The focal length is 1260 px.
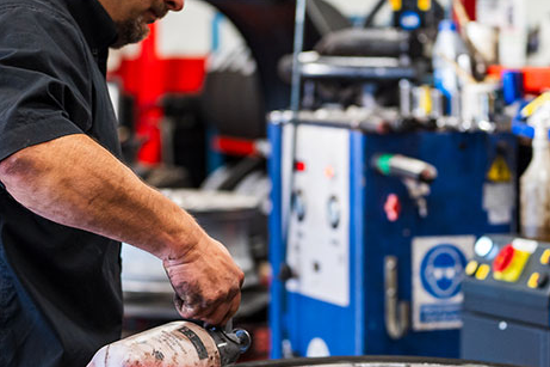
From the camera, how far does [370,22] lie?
5.24 meters

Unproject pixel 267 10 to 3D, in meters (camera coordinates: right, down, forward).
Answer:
(-0.04, -0.90, 6.55)

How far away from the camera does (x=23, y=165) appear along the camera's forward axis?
5.07 feet

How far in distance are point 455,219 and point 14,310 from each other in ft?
7.49

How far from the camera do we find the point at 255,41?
6880 millimetres

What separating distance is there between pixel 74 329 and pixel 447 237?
223cm

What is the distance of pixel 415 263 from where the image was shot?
3.84 meters

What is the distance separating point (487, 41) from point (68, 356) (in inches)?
112

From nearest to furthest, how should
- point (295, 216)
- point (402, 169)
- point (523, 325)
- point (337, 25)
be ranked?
point (523, 325), point (402, 169), point (295, 216), point (337, 25)

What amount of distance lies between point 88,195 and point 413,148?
2340 millimetres

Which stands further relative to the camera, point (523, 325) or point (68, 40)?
point (523, 325)

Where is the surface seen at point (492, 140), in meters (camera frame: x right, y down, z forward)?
(0.67, -0.13, 3.84)

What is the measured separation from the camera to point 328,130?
4.01 m

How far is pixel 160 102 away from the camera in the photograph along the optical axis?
1023 cm

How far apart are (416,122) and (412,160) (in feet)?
0.55

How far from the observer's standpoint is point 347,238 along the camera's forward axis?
389cm

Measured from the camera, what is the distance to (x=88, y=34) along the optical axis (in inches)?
75.2

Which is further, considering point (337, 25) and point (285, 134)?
point (337, 25)

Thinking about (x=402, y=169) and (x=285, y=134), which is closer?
(x=402, y=169)

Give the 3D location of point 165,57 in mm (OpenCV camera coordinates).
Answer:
(-994, -1137, 11492)

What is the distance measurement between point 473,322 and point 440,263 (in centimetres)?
83

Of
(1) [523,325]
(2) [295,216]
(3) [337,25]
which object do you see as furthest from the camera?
(3) [337,25]

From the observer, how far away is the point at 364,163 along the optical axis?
3772 mm
